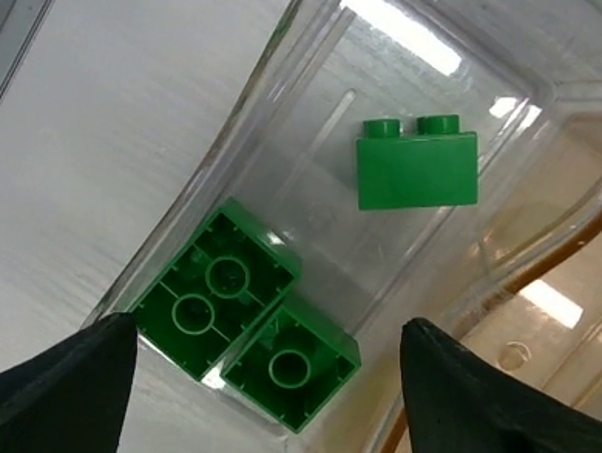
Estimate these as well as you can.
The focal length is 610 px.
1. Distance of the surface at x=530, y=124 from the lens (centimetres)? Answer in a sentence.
The picture puts the surface at x=530, y=124 at a depth of 19.0cm.
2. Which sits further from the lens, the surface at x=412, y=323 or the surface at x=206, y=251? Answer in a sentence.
Measured from the camera, the farther of the surface at x=206, y=251 and the surface at x=412, y=323 is the surface at x=206, y=251.
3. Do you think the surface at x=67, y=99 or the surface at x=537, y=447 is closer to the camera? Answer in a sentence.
Depth-wise, of the surface at x=67, y=99 and the surface at x=537, y=447, the nearer is the surface at x=537, y=447.
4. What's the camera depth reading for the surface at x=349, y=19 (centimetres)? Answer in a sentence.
The distance between the lens and the surface at x=349, y=19 is 18.5cm.
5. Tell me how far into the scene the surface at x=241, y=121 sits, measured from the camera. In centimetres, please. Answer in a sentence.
The camera's distance to the surface at x=241, y=121 comes out to 19.2cm.
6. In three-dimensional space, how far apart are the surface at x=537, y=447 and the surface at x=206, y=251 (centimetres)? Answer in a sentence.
A string stretched from the surface at x=537, y=447 to the surface at x=206, y=251 would measure 12.3cm.
